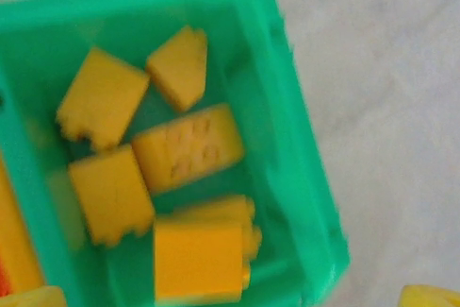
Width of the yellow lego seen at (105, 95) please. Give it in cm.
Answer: about 3.2 cm
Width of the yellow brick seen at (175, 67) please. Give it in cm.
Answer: about 3.5 cm
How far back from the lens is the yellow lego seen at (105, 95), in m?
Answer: about 0.182 m
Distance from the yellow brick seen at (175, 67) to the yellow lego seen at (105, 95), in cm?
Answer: about 3.8 cm
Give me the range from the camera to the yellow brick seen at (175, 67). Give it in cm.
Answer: about 19.1 cm
